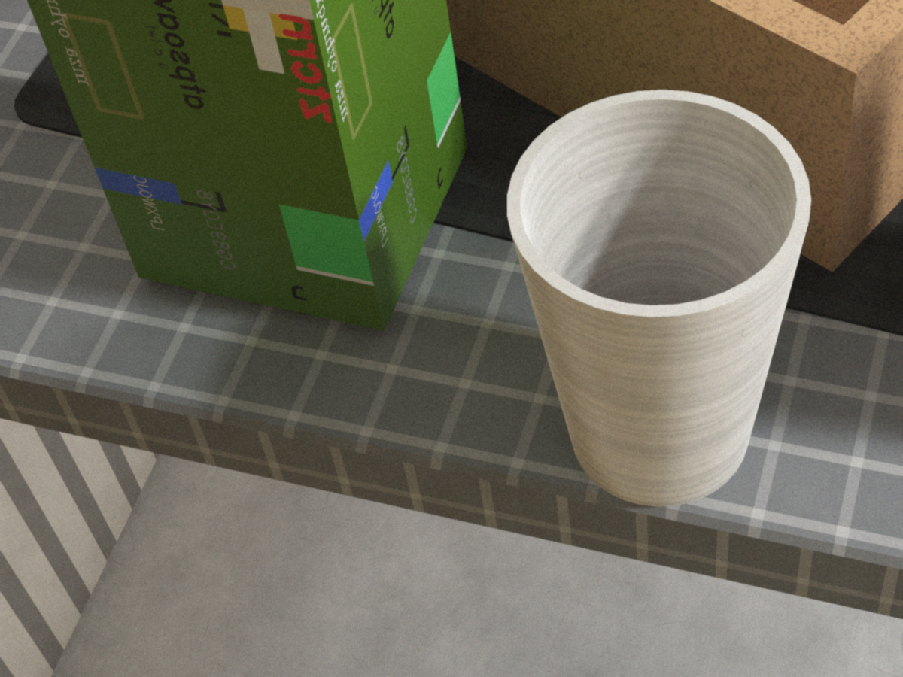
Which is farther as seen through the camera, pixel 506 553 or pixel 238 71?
pixel 506 553

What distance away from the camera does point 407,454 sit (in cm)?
44.0

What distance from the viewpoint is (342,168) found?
1.345 ft

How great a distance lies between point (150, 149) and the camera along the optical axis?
1.414 feet

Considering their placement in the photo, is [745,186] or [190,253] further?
[190,253]

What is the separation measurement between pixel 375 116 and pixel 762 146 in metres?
0.101

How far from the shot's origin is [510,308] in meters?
0.465

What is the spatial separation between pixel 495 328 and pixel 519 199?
0.099 meters

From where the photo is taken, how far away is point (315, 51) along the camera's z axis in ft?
1.244

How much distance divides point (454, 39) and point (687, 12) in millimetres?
108

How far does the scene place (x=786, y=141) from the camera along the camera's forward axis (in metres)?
0.369

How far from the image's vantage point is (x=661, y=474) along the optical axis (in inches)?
15.99

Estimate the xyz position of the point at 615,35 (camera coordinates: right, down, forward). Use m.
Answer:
(0.045, -0.083, 0.458)

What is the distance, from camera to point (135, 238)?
46.7 cm

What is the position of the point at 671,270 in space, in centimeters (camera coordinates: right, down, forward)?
(5.5, -1.7, 41.9)

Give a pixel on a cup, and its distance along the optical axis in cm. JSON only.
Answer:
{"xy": [659, 240], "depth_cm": 41.3}

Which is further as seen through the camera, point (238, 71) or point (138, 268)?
point (138, 268)

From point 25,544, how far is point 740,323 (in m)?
0.970
